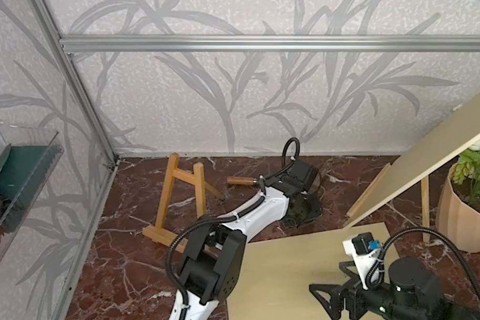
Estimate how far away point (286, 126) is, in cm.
119.4
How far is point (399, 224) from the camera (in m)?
1.065
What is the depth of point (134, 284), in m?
0.953
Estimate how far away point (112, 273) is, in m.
0.972
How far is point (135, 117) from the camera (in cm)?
115.3
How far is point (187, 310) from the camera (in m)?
0.649
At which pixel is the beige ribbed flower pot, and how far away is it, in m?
(472, 215), 0.869 m
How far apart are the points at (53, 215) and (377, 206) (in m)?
0.795
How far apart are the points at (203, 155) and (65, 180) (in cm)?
40.3
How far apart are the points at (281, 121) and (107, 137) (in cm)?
54.2
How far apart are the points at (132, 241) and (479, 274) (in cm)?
90.2
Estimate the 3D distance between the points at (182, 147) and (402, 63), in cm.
70.8
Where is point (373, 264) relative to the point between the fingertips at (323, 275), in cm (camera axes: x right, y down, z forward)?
7.4, -4.1, -10.0
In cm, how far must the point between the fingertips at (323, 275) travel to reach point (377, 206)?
19.4
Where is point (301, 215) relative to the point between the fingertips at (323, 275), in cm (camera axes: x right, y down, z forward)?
-3.2, -10.4, 18.4
